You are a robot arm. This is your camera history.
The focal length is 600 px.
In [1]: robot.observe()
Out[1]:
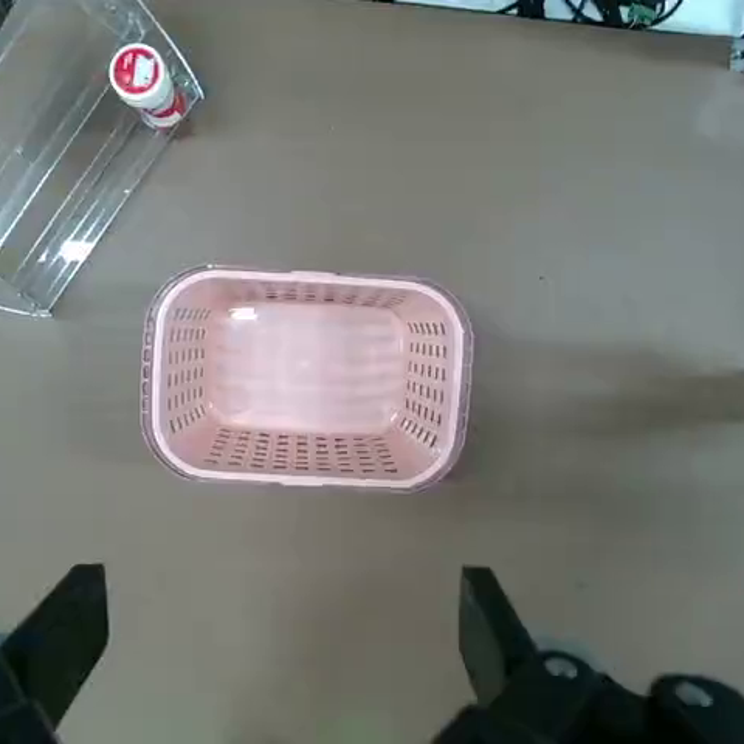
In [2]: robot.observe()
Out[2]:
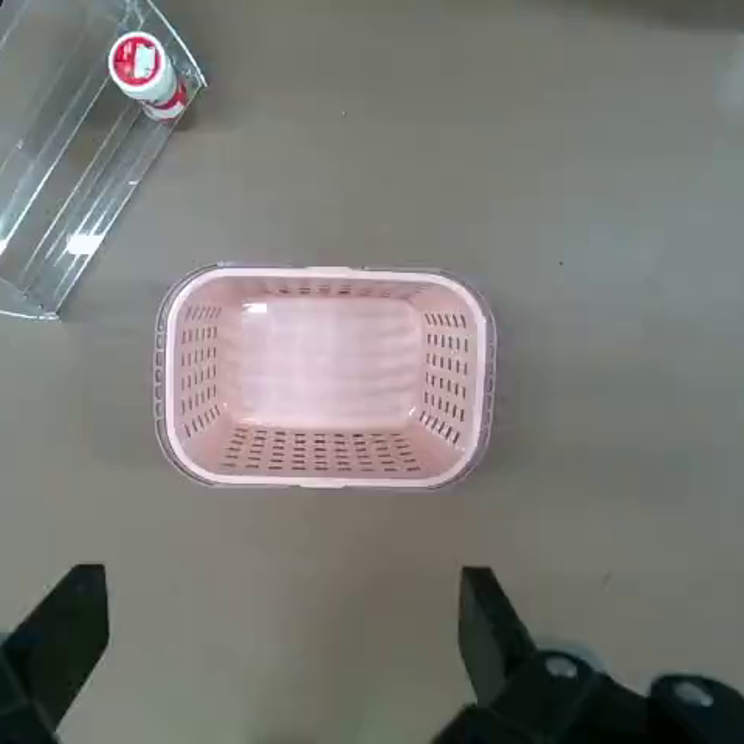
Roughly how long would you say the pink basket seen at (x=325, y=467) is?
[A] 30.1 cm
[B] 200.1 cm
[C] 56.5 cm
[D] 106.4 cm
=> [A]
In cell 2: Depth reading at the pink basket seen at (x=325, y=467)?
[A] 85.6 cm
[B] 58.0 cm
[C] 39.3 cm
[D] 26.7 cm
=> [B]
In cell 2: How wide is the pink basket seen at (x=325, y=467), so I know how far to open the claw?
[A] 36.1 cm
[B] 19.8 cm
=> [B]
